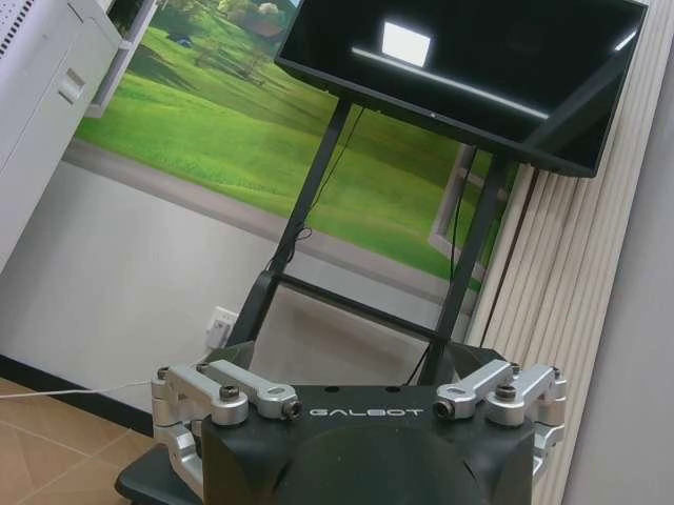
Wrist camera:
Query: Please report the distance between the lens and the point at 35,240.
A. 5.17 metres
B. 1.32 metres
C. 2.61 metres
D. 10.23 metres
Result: B. 1.32 metres
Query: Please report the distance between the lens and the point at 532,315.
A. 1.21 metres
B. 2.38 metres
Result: A. 1.21 metres
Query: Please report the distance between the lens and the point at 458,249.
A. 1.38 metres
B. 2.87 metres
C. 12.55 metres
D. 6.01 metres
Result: A. 1.38 metres
